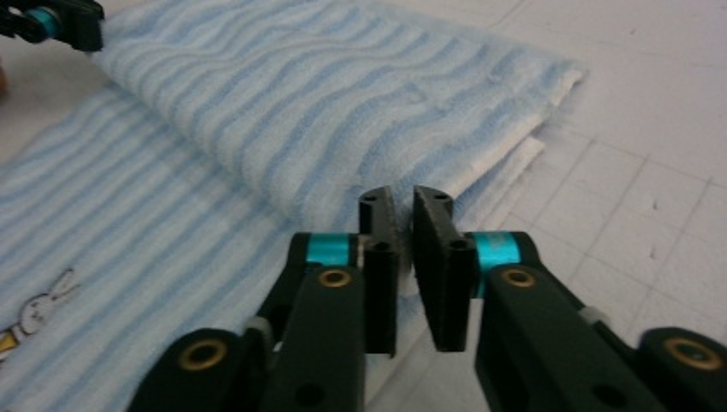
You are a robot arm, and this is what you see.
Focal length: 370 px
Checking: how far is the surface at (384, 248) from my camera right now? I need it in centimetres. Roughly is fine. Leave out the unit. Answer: 8
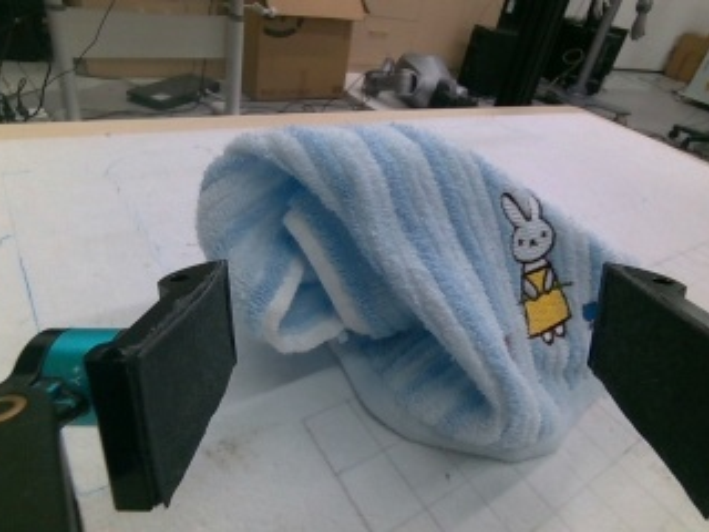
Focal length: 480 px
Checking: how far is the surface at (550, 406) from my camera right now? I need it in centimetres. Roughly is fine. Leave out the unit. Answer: 17
